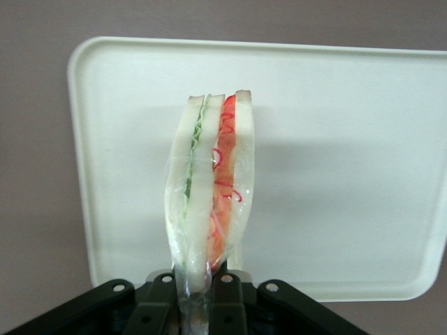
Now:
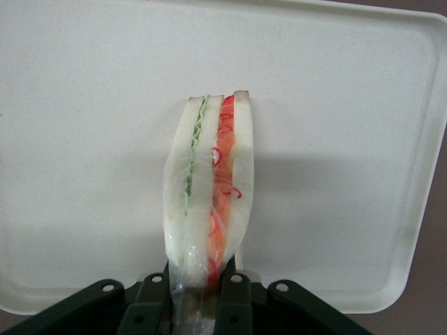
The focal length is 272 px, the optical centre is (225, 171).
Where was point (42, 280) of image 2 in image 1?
[136, 277]
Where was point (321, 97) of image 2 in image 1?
[364, 123]
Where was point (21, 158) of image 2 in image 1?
[122, 182]
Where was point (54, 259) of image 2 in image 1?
[145, 260]
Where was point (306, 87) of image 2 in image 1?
[352, 116]
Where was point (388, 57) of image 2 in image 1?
[422, 88]
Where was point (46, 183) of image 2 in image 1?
[141, 200]
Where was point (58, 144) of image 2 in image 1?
[151, 170]
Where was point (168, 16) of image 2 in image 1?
[240, 65]
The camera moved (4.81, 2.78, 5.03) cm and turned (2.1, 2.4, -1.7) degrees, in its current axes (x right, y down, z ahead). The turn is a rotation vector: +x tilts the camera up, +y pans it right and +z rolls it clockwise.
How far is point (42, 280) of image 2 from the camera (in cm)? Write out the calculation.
Match in image 1: (136, 277)
Lens distortion: small
With the camera's turn undone = (136, 277) rotated by (-2.1, -2.4, 1.7) degrees = (118, 287)
Disparity in x = 118 − 42 = 76 px
Pixels from centre = 118 − 225 = -107 px
Depth = (focal length × move right − pixels from centre × move ahead) / disparity = (272 × 4.81 − (-107) × 5.03) / 76 = (1308.32 − (-538.21)) / 76 = 1846.53 / 76 = 24.3 cm
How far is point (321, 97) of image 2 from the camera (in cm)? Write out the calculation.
Match in image 1: (364, 123)
Lens distortion: small
With the camera's turn undone = (364, 123) rotated by (-2.1, -2.4, 1.7) degrees = (350, 138)
Disparity in y = 138 − 97 = 41 px
Pixels from centre = 138 − 171 = -33 px
Depth = (focal length × move down − pixels from centre × move ahead) / disparity = (272 × 2.78 − (-33) × 5.03) / 41 = (756.16 − (-165.99)) / 41 = 922.15 / 41 = 22.5 cm
